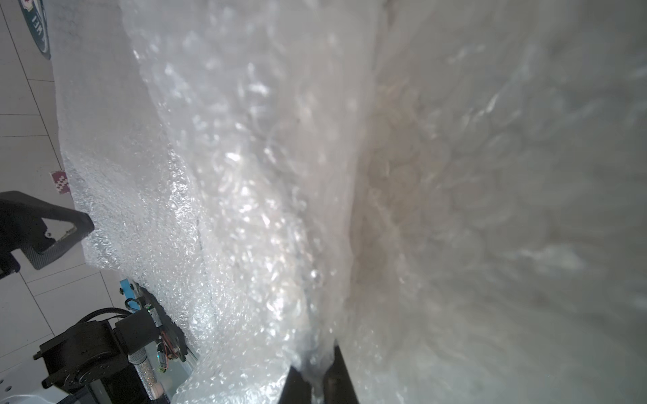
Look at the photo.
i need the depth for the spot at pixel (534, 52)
60 millimeters
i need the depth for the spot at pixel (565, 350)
75 millimeters
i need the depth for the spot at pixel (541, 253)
71 millimeters
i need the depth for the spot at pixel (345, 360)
139 millimeters
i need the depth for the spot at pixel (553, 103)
61 millimeters
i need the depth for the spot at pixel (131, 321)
427 millimeters
